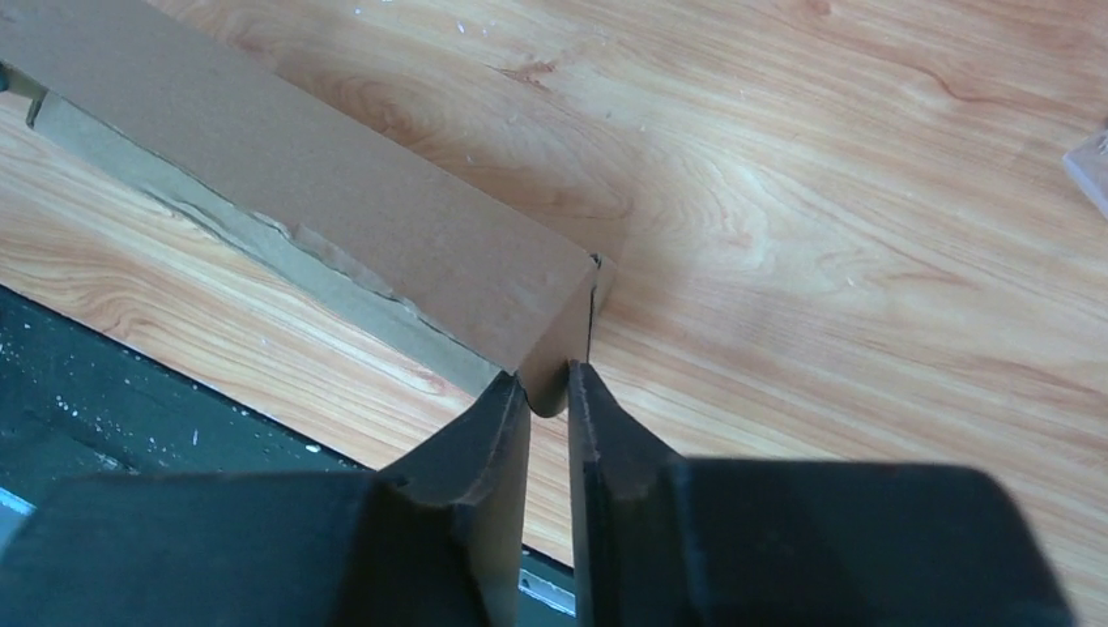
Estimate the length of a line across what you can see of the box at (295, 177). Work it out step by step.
True size ~ 4.8 cm
Edges: (251, 256), (333, 110)
Size in pixels = sqrt((333 - 251)**2 + (256 - 110)**2) = 167 px
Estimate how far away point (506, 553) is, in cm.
8.9
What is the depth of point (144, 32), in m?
0.162
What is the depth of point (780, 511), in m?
0.032
